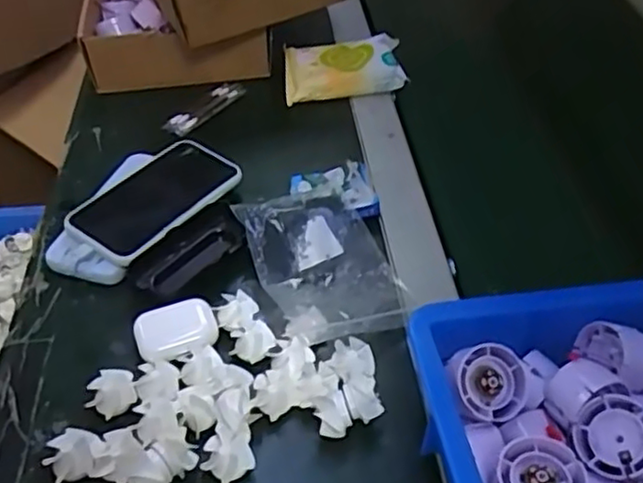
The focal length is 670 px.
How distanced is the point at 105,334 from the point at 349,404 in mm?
199

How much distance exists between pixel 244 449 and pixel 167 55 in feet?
1.472

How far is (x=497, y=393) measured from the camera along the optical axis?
412mm

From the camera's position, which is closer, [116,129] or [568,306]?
[568,306]

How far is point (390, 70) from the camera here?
0.749 m

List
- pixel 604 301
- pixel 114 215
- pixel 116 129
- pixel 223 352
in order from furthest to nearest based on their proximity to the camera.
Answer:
1. pixel 116 129
2. pixel 114 215
3. pixel 223 352
4. pixel 604 301

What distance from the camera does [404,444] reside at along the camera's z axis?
446mm

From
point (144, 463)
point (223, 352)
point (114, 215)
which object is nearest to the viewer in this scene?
point (144, 463)

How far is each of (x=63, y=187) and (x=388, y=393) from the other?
1.225 ft

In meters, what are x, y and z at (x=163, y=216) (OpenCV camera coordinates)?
(-0.135, -0.022, 0.569)

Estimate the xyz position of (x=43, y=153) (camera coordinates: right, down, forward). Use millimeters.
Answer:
(-578, -182, 1381)

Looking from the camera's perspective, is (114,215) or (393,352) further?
(114,215)

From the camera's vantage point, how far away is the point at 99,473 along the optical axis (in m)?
0.424

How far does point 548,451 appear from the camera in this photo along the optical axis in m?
0.370

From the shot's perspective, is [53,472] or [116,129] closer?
[53,472]

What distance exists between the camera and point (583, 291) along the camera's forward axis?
0.452m

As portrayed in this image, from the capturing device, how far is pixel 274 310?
0.543 meters

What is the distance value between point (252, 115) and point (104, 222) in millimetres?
235

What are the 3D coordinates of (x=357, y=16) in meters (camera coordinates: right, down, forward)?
(0.047, -0.295, 0.863)

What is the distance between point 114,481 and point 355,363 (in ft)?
0.577

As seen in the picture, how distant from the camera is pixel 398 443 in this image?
1.468 ft

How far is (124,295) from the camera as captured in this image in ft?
1.769

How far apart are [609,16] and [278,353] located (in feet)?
2.431
